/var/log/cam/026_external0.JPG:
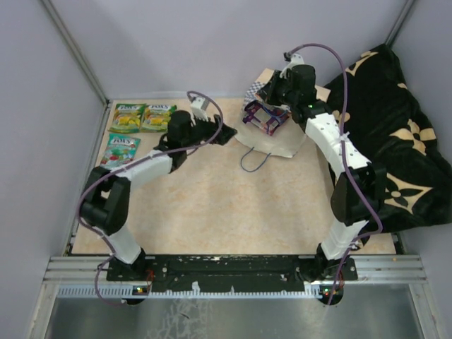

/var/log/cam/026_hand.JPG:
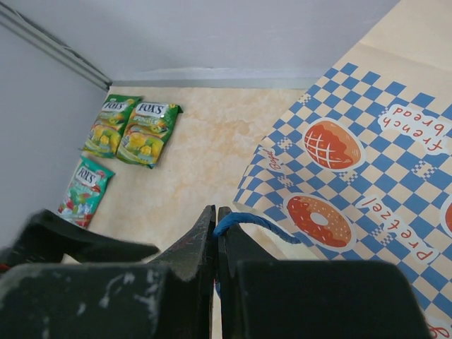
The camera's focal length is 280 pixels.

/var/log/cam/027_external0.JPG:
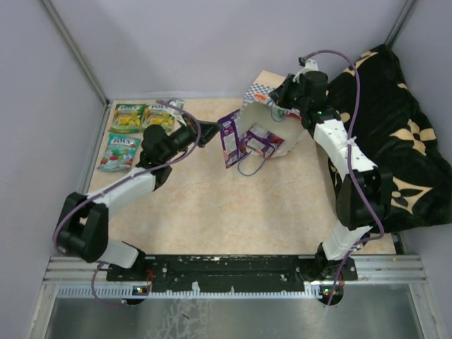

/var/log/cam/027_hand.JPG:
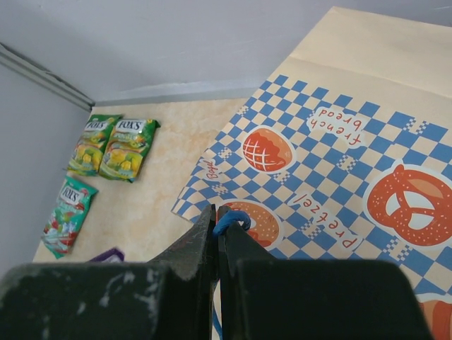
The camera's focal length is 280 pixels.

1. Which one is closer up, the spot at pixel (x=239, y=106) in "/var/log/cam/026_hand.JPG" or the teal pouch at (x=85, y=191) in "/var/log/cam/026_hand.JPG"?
That would be the spot at pixel (x=239, y=106) in "/var/log/cam/026_hand.JPG".
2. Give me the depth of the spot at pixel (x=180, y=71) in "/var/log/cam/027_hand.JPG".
Depth: 22.3 inches.
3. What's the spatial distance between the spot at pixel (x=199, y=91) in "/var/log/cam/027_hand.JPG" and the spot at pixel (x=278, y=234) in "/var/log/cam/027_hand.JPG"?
I'd say 18.4 inches.
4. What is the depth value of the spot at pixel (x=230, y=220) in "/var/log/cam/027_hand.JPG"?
About 4.5 inches from the camera.
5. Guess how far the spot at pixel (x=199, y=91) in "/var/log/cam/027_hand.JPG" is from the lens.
About 22.9 inches from the camera.
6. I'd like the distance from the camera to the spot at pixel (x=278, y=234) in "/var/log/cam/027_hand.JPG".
Estimated at 6.8 inches.
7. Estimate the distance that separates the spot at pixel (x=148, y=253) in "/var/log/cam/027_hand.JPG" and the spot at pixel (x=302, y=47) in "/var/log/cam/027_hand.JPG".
Roughly 16.4 inches in a straight line.
